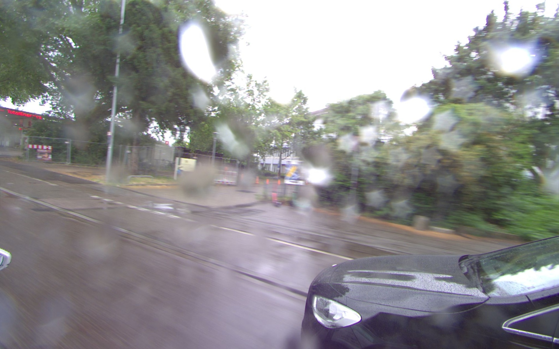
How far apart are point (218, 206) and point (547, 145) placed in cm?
1869

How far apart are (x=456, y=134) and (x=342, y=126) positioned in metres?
4.43

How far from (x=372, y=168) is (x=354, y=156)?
104 centimetres

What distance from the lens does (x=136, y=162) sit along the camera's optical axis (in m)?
17.7

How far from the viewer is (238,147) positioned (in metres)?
32.9

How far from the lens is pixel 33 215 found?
6.76 m

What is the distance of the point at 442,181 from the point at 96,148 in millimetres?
26208

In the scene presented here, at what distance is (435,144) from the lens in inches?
354

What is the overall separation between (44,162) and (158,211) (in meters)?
19.8

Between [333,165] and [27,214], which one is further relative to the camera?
[333,165]

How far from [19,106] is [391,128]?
67.2 meters

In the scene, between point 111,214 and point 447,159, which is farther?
point 447,159

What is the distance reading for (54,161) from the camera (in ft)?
75.2

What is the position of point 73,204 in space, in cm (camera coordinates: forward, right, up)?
(895, -646, -65)

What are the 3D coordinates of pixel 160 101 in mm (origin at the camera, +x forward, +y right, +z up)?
(14955, -6240, 4073)

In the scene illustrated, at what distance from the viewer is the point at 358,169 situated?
1113 centimetres

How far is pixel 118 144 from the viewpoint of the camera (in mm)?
27114

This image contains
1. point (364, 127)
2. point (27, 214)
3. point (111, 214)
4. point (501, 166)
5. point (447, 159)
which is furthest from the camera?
point (364, 127)

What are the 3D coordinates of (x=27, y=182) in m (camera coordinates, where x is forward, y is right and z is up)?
(12.68, -11.18, 0.00)

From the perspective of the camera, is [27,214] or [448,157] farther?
[448,157]

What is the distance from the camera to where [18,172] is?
15679 mm

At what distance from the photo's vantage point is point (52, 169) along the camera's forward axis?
59.9 feet

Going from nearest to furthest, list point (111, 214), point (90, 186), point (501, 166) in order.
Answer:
point (111, 214) → point (501, 166) → point (90, 186)
